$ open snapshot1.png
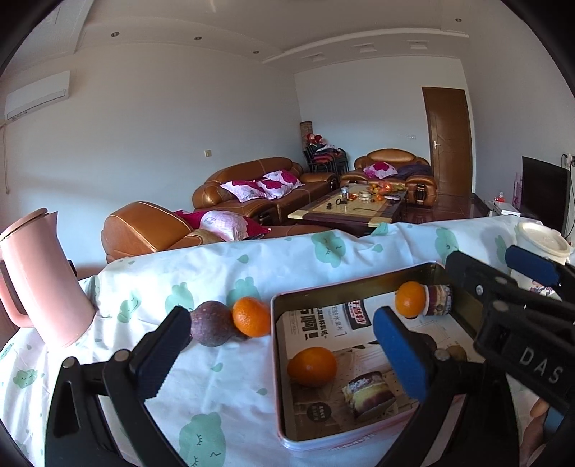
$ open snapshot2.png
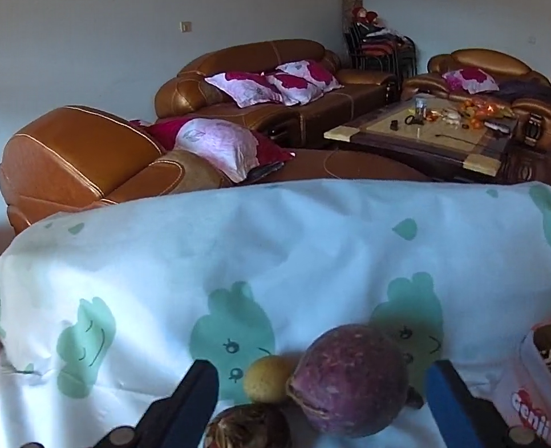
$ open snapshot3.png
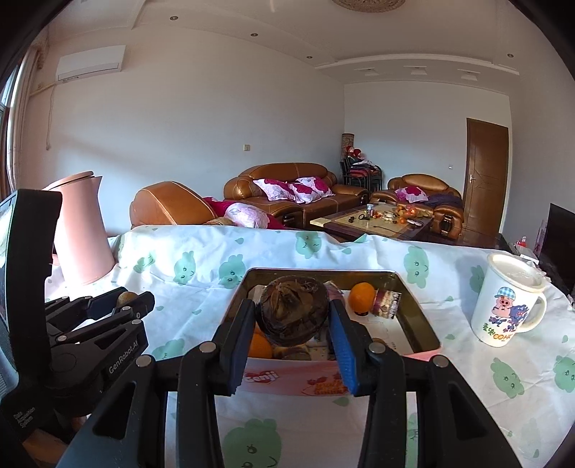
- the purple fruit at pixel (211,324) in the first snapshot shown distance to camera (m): 0.200
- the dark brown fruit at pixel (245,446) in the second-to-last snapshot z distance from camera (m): 0.117
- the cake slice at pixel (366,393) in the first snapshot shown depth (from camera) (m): 0.115
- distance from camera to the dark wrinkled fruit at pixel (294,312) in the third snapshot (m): 0.107
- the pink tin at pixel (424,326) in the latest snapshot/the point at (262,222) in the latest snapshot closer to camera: pink tin at pixel (424,326) in the latest snapshot
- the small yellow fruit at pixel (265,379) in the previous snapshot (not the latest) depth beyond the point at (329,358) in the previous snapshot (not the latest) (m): 0.022
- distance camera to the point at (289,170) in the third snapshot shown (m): 3.068
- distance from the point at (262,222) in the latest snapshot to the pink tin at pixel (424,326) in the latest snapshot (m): 1.332
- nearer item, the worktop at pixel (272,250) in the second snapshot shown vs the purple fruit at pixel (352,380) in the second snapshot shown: purple fruit
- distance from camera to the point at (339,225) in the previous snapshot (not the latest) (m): 0.181
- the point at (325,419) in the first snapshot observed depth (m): 0.127
